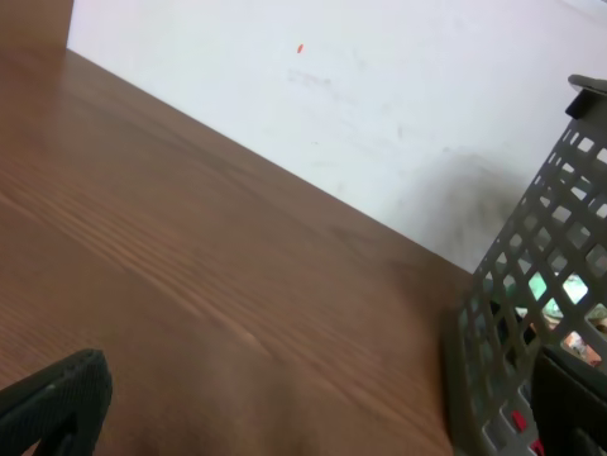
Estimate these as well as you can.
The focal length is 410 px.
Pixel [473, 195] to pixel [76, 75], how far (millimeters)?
Approx. 599 mm.
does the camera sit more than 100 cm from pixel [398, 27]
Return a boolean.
False
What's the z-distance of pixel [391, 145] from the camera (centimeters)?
Approx. 59.0 cm.
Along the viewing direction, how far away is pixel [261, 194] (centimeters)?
Approx. 54.2 cm.
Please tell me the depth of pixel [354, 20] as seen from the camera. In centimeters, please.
Approx. 53.9 cm.
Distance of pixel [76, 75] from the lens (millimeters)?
Approx. 592 mm.
